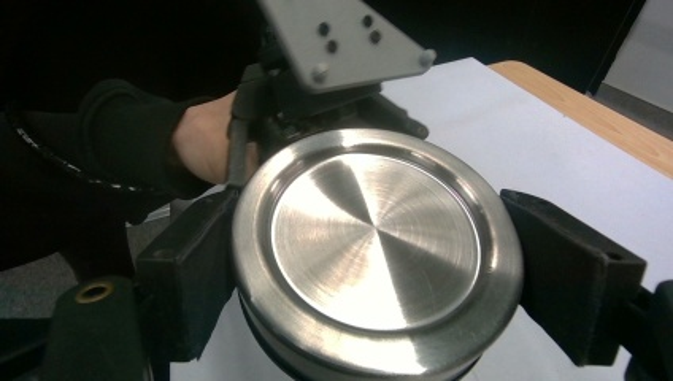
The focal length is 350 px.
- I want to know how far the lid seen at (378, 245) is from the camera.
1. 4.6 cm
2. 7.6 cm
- 2. 7.6 cm
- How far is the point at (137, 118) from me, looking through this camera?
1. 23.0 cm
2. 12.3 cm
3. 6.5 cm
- 1. 23.0 cm
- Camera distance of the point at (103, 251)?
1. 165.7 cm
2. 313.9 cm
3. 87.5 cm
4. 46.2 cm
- 4. 46.2 cm
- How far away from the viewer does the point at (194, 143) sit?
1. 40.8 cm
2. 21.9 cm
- 2. 21.9 cm
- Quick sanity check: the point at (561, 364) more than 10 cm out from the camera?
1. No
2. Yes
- 2. Yes
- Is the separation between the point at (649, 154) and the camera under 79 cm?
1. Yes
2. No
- 1. Yes
